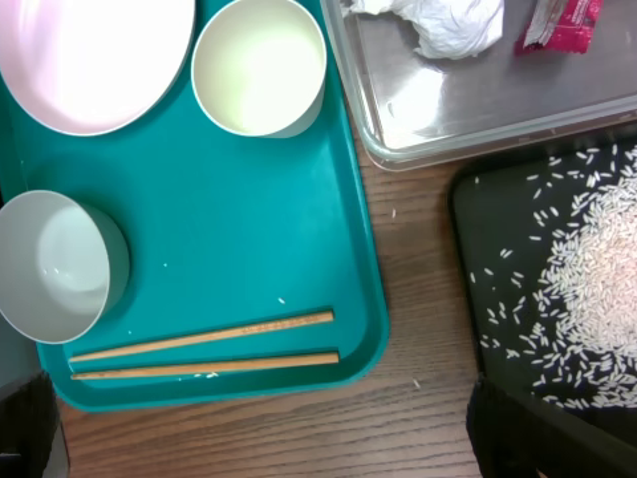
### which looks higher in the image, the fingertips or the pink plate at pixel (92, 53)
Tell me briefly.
In the image, the pink plate at pixel (92, 53) appears higher than the fingertips.

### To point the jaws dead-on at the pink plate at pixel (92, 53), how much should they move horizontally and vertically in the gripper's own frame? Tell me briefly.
Move the gripper 14.1 centimeters left and 6.2 centimeters up.

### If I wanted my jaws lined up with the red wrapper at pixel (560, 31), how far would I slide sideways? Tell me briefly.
Should be 16.0 centimeters right.

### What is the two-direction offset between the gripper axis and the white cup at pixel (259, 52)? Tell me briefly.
It's 0.2 centimeters left and 6.5 centimeters up.

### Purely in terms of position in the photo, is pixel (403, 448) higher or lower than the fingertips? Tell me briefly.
In the photo, pixel (403, 448) appears lower than the fingertips.

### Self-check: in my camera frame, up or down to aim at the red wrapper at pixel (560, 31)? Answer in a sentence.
Head up to aim at the red wrapper at pixel (560, 31).

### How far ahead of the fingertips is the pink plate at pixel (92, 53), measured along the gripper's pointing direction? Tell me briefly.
Something like 31.2 centimeters.

